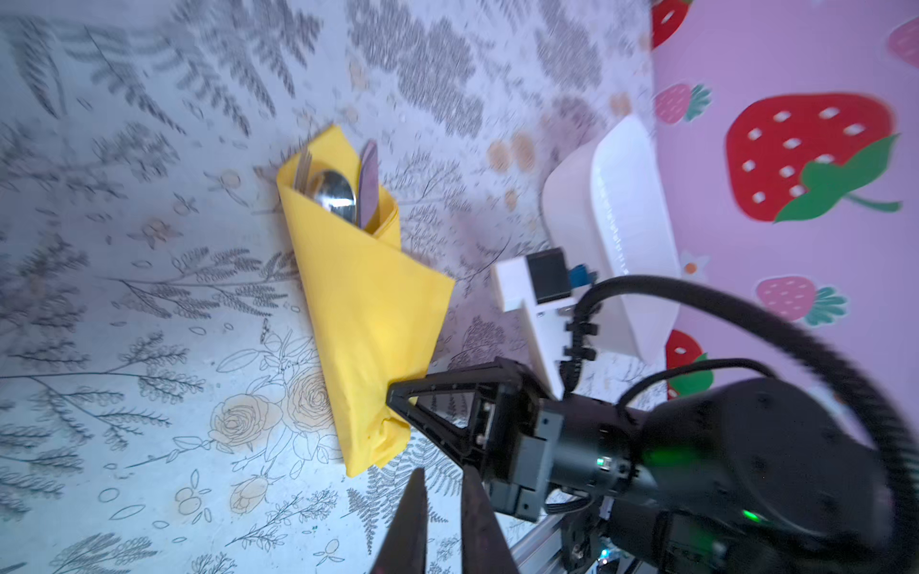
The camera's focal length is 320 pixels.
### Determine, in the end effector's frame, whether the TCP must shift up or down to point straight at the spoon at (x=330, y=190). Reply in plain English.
In the gripper's frame, the vertical direction toward the spoon at (x=330, y=190) is up.

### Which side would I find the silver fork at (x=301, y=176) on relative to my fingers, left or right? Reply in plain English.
With respect to the fingers, the silver fork at (x=301, y=176) is located on the left.

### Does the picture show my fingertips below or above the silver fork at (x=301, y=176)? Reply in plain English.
In the picture, the fingertips are below the silver fork at (x=301, y=176).

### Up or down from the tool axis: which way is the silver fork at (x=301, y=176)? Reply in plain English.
In the gripper's frame, pointing straight at the silver fork at (x=301, y=176) requires the gripper to move up.

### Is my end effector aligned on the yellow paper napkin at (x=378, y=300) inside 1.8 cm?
no

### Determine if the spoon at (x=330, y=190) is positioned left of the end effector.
yes

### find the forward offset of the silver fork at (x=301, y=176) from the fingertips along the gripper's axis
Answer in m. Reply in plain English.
For the fingertips to be even with the silver fork at (x=301, y=176), the arm must advance 0.144 m.

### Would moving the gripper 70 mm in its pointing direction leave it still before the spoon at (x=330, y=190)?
yes

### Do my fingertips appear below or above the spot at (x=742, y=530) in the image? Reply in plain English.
The fingertips appear above the spot at (x=742, y=530) in the image.

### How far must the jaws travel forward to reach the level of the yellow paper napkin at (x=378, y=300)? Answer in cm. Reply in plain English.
Along the tool axis, the yellow paper napkin at (x=378, y=300) sits beyond the tool tip by 13.2 cm.

